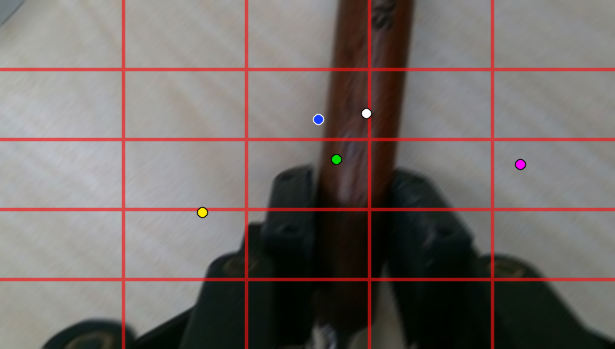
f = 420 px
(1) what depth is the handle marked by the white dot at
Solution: I'd say 0.078 m.
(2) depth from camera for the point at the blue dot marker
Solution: Roughly 0.109 m.
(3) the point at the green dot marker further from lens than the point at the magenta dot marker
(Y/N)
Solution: N
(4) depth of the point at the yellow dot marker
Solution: It's roughly 0.112 m from the lens.
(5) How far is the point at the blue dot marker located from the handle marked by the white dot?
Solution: They're about 0.033 m apart.
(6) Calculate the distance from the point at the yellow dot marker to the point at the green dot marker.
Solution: My estimate is 0.048 m.
